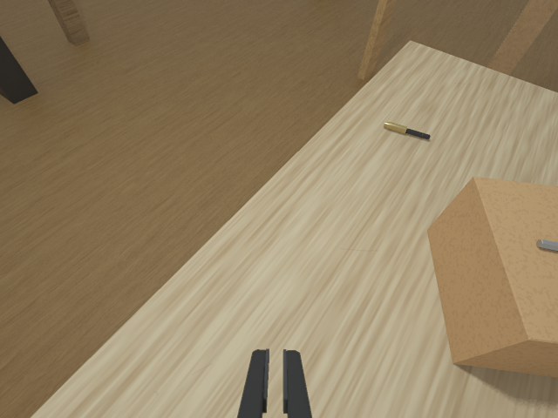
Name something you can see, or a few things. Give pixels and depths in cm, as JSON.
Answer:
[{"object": "plug", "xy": [404, 130], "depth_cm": 38.4}, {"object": "box", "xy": [500, 275], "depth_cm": 19.7}]

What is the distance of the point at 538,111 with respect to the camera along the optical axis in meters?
0.433

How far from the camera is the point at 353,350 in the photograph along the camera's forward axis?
9.39 inches

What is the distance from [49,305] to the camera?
1128 millimetres

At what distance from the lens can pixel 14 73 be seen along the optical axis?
1.689m

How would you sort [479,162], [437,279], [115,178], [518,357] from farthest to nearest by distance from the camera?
[115,178], [479,162], [437,279], [518,357]

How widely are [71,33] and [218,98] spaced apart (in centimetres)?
118.7

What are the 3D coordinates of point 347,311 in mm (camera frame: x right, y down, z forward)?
(58, 86, 256)

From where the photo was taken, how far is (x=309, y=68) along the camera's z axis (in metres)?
2.142

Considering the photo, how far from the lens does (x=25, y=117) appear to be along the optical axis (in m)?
1.707

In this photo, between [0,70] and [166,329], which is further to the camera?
[0,70]

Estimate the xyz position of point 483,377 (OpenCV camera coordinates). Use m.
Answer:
(0.156, 0.129, 0.232)

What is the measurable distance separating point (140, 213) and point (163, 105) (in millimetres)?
784

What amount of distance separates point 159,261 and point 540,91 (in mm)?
1249

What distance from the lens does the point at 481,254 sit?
218 millimetres

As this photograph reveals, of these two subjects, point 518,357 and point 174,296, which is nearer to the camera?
point 518,357

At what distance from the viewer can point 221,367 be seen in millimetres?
227

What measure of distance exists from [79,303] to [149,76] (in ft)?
4.906
